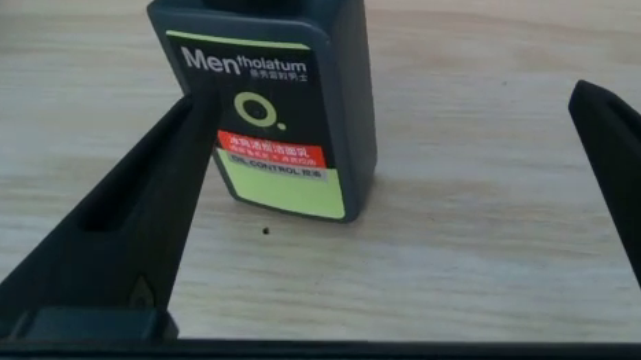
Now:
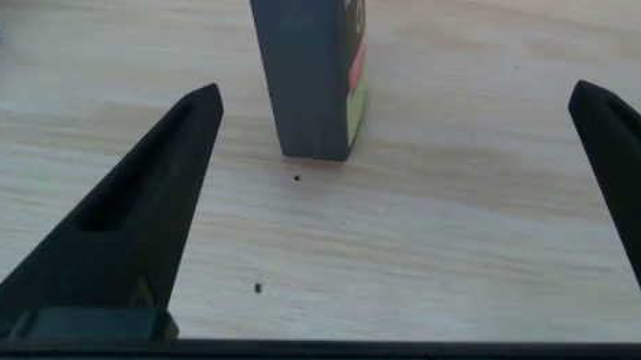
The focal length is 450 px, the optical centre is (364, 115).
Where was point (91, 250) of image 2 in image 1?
on the gripper
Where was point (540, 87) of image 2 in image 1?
[532, 104]
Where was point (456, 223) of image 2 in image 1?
[445, 274]
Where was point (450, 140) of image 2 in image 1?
[436, 174]
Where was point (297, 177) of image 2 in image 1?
[268, 230]
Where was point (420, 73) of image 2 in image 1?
[401, 98]
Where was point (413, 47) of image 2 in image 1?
[393, 68]
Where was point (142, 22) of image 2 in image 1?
[105, 61]
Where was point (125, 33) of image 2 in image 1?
[87, 75]
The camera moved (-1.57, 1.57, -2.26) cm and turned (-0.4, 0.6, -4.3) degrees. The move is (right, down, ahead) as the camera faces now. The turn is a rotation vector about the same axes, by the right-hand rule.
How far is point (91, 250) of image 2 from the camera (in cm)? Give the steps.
Match in image 1: it moves with the camera, so can't triangulate
Depth by eye ≈ 7.2 cm
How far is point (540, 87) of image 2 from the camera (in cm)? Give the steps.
Match in image 1: (532, 104)
Lens distortion: small
Corrected for the turn = (532, 104) rotated by (0.4, -0.6, 4.3) degrees = (527, 113)
Disparity in y = 113 - 87 = 26 px
Pixels from centre = 113 - 115 = -2 px
Depth = (focal length · move down - pixels from centre · move ahead) / disparity = (450 · 1.57 - (-2) · (-2.26)) / 26 = (706.5 - 4.52) / 26 = 701.98 / 26 = 27.0 cm
